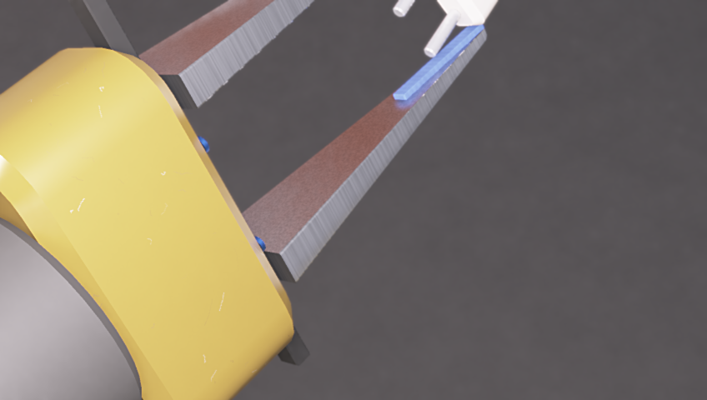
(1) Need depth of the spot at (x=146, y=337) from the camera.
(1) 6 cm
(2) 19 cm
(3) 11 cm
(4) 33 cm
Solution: (4) 33 cm
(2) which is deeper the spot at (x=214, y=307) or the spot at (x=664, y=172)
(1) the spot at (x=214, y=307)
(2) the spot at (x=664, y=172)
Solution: (2) the spot at (x=664, y=172)
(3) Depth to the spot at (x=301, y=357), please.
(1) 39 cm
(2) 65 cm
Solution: (1) 39 cm
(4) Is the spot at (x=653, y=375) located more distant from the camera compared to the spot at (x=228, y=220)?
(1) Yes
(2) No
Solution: (1) Yes
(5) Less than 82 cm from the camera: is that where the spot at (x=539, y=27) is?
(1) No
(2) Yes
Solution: (1) No
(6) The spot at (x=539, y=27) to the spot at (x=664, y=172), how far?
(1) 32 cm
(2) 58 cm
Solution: (1) 32 cm
